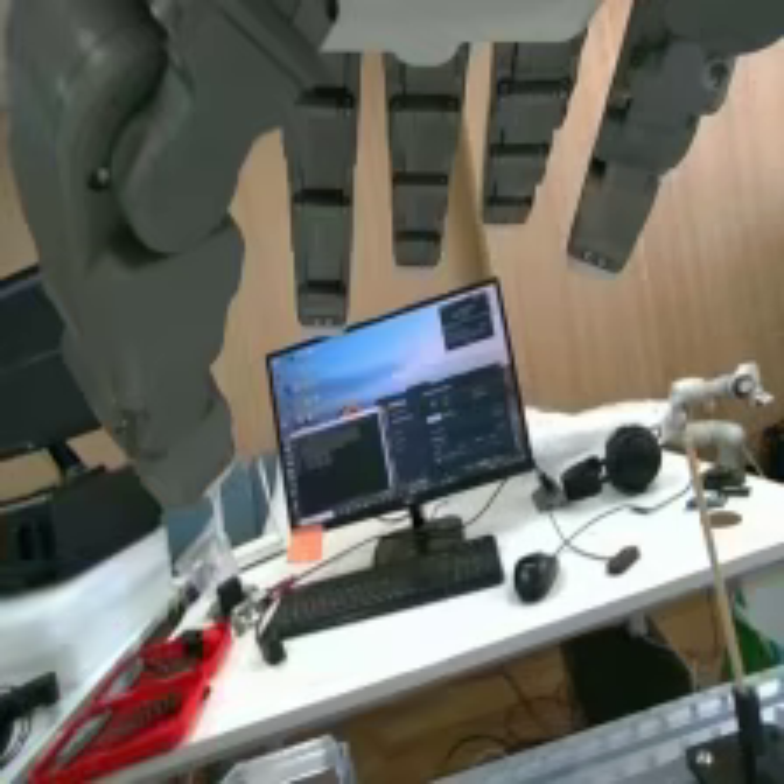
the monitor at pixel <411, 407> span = 524 mm.
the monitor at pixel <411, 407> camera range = 1037 mm.
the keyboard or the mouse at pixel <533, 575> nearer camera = The mouse.
